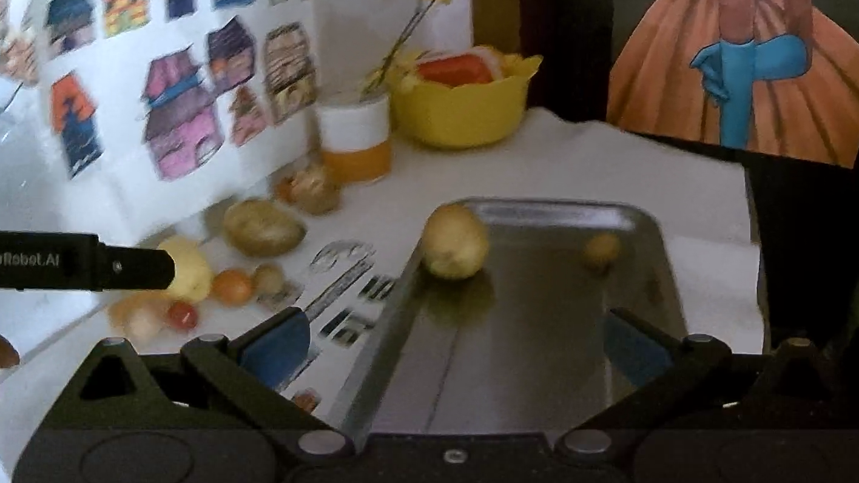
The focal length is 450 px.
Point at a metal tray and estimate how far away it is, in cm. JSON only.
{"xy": [499, 352], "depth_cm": 28.4}
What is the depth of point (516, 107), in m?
0.547
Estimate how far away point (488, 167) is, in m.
0.530
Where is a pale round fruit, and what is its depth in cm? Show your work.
Position in the image: (455, 245)
Opposite edges: (450, 205), (459, 279)
Apparent size = sqrt((459 - 450)^2 + (279 - 205)^2) = 75 px
True size ≈ 5.7 cm
Depth = focal length * true size / apparent size = 450 * 5.7 / 75 = 34.2 cm
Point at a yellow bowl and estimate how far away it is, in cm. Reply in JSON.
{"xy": [466, 116], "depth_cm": 52.3}
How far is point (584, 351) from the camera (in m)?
0.278
